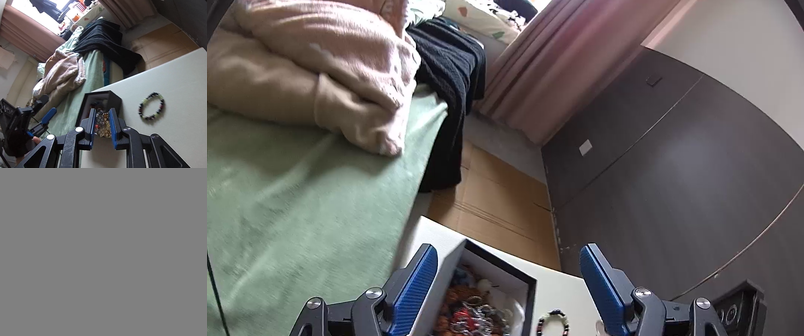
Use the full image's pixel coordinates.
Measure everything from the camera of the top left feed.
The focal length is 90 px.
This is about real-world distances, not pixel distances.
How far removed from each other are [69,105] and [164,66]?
1.435 ft

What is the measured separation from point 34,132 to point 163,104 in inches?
13.06

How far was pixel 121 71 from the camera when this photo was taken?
785 mm

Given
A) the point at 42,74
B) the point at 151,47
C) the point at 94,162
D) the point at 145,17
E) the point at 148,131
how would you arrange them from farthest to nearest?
the point at 145,17, the point at 42,74, the point at 151,47, the point at 94,162, the point at 148,131

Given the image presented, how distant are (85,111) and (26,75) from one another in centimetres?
233.4

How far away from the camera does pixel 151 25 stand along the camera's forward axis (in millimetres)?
1007

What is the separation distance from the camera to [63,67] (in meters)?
0.53

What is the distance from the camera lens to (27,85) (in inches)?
67.26

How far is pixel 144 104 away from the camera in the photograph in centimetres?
21.3

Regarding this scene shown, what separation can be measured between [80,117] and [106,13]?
4.865ft

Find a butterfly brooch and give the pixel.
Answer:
(105,125)

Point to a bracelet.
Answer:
[151,106]

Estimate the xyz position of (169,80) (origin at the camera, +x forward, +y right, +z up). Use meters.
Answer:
(0.193, 0.161, 0.009)

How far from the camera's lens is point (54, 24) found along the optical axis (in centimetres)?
175.2

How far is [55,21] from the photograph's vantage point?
1.72 metres

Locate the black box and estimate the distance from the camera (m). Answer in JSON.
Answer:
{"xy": [115, 100], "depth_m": 0.243}

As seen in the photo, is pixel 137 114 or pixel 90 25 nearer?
pixel 137 114

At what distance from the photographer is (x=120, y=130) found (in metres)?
0.08

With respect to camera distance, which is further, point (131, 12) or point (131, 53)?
point (131, 12)

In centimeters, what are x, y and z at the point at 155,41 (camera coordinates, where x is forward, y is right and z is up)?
(84.7, 57.4, 47.3)
